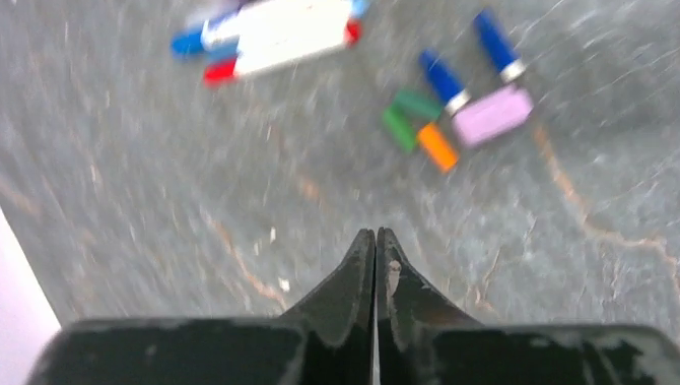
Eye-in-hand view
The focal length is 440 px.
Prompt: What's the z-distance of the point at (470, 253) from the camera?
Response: Approx. 30.4 cm

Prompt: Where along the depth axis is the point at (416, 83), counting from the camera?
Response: Approx. 27.4 cm

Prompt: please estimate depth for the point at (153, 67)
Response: Approx. 34.9 cm

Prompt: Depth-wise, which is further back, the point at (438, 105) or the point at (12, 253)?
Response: The point at (12, 253)

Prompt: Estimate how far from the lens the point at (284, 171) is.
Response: Approx. 33.9 cm

